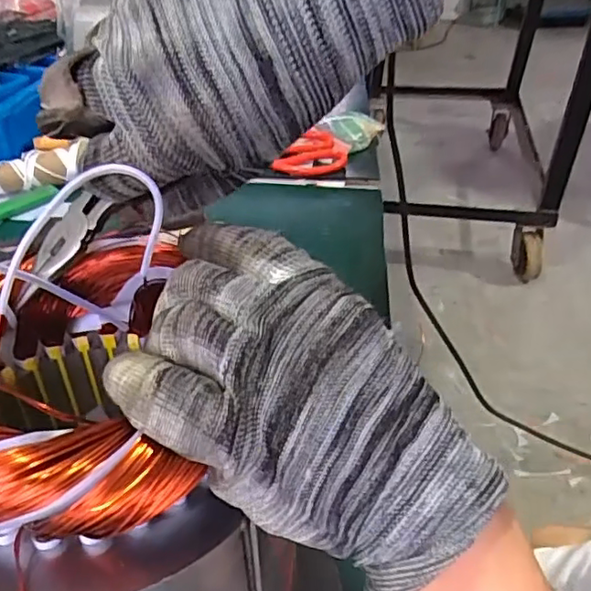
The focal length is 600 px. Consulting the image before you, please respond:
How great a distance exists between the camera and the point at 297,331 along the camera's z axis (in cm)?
18.4

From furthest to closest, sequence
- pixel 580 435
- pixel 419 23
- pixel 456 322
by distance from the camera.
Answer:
pixel 456 322
pixel 580 435
pixel 419 23

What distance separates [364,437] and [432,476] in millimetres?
27

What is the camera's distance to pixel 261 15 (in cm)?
20.2

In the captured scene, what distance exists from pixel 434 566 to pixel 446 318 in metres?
1.483

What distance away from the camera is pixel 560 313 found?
68.87 inches

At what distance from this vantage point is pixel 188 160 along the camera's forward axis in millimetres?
206

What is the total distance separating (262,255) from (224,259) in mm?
17

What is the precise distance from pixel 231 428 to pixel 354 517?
5.6 centimetres

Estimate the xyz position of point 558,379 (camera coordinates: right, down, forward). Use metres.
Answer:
(0.600, 0.204, 1.466)

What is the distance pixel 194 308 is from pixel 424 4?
0.447 ft

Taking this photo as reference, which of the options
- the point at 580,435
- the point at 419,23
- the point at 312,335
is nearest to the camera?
the point at 312,335

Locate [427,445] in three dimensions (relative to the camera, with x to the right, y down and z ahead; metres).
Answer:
(0.041, 0.049, 0.194)

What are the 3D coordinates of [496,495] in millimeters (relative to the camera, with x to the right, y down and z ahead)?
(62, 65, 195)

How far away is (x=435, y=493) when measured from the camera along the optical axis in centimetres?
19.2

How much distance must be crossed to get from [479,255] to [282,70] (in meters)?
1.815

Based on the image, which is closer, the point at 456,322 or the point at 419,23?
the point at 419,23

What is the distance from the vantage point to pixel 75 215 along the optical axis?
0.234 meters

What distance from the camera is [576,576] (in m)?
0.466

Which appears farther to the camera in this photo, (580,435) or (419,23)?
(580,435)

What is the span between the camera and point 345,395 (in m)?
0.183

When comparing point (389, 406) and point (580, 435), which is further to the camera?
point (580, 435)

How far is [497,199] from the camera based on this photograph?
2213mm
